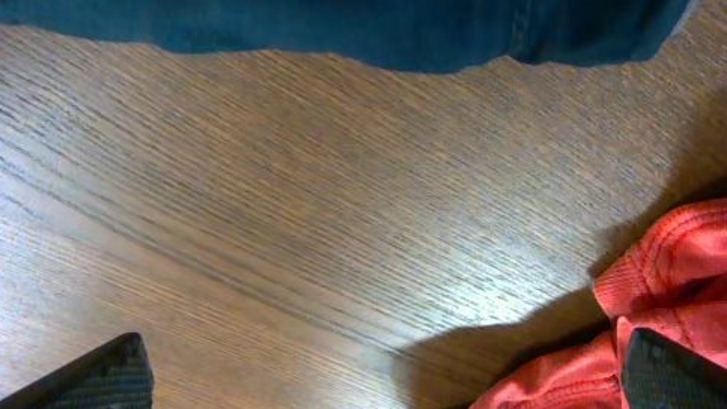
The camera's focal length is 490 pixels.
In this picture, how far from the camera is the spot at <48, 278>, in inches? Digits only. 7.7
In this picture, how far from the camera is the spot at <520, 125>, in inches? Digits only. 5.8
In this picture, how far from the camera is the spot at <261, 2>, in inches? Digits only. 2.8
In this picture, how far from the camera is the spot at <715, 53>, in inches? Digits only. 5.2
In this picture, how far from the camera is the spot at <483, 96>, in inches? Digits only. 5.7
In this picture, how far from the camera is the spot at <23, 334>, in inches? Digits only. 8.4
